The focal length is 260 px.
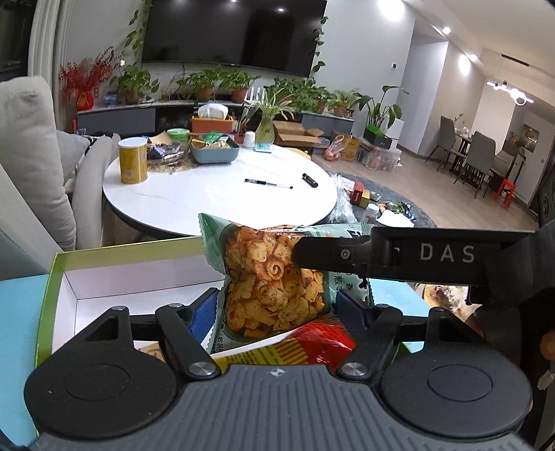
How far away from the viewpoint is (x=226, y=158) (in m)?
0.813

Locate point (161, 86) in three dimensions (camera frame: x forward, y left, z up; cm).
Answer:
(173.7, 96.7, 121.4)

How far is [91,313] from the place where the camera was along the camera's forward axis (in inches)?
8.09

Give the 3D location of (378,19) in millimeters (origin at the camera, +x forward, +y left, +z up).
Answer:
(2066, -1145, 2456)

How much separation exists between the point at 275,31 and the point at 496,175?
173.54 inches

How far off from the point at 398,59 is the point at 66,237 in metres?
3.637

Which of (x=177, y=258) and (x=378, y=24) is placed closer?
(x=177, y=258)

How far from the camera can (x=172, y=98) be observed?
182.0cm

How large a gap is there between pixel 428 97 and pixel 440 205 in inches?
84.30

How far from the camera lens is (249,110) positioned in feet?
3.358

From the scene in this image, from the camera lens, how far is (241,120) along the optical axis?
40.45 inches

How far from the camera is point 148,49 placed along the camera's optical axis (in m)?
1.491

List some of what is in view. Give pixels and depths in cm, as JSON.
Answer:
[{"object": "open box", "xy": [138, 277], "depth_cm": 23.2}, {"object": "table", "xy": [207, 201], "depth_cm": 61.6}, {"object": "pack", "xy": [308, 341], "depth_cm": 19.6}, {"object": "can", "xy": [133, 160], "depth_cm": 59.0}, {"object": "snack bag", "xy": [273, 277], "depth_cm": 13.5}]

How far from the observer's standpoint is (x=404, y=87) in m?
3.293

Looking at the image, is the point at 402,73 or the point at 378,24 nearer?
the point at 378,24

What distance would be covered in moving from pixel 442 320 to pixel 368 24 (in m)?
3.232

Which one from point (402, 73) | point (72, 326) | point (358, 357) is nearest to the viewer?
point (358, 357)

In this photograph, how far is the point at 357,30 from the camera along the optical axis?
6.818 feet
